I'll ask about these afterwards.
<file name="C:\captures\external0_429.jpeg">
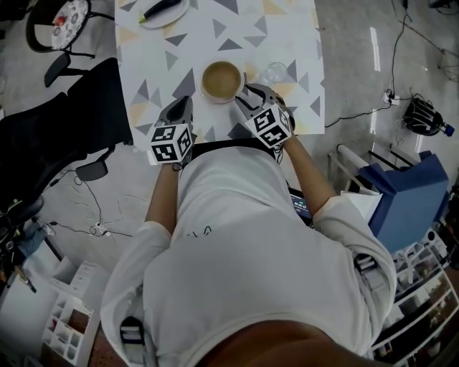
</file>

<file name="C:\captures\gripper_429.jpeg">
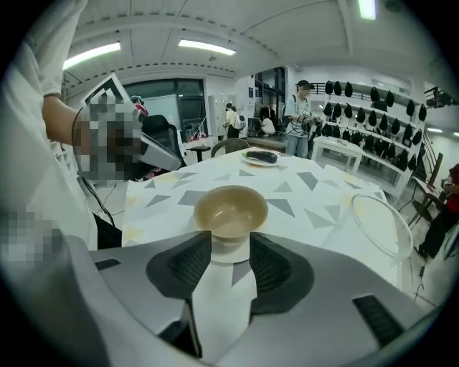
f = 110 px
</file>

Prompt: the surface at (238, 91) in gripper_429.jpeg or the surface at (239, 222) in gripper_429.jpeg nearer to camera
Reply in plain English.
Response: The surface at (239, 222) in gripper_429.jpeg is nearer the lens.

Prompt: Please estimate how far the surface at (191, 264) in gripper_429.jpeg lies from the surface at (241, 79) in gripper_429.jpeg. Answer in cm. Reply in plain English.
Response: Approximately 535.2 centimetres.

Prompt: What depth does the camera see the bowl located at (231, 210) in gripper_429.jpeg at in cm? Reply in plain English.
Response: Roughly 21.3 centimetres from the viewpoint.

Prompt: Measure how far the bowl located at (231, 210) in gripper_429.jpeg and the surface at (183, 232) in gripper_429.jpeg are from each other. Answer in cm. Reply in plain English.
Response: About 10.3 centimetres, straight-line.

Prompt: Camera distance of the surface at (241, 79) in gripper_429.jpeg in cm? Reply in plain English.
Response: Approximately 348.1 centimetres.

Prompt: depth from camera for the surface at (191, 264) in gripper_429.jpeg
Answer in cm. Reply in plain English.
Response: It's 6.7 centimetres away.

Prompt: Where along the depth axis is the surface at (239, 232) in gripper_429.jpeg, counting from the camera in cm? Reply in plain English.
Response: Looks like 17.5 centimetres.

